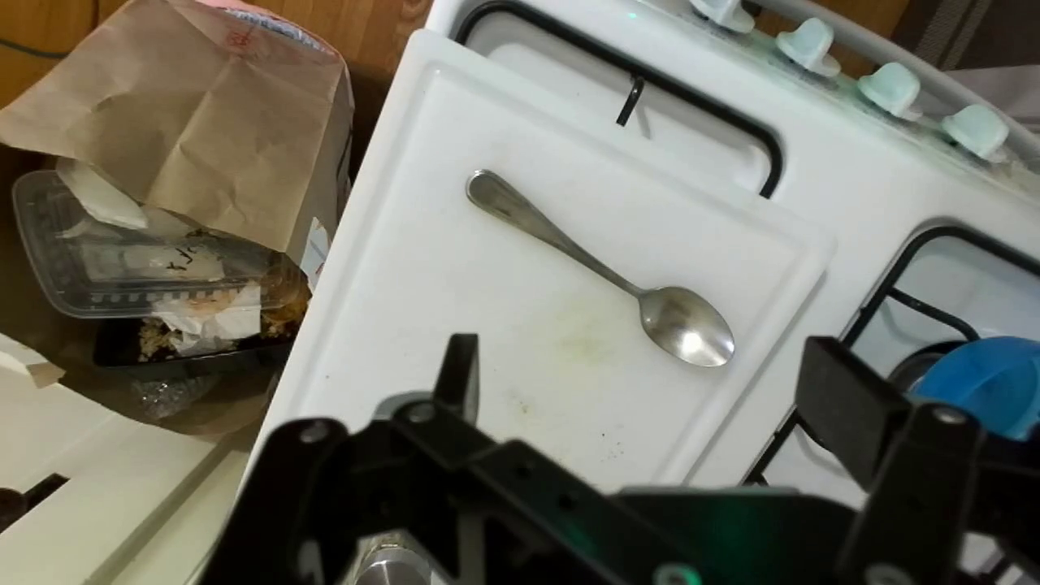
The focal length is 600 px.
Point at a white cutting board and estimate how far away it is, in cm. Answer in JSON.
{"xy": [423, 326], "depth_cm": 39.1}
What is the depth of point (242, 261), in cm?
62.3
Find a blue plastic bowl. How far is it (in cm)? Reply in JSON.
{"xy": [979, 386], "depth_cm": 37.7}
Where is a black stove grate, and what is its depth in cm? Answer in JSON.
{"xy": [881, 292], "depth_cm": 41.1}
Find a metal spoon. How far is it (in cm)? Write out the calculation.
Location: (603, 266)
Edges: (468, 180), (731, 356)
Size in pixels = sqrt((731 - 468)^2 + (356 - 180)^2) = 316 px
Actual size: about 20.4 cm
Distance from the camera = focal length * actual size / size in pixels = 600 * 20.4 / 316 = 38.7 cm
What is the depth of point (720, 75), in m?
0.374
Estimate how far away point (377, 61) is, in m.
1.033
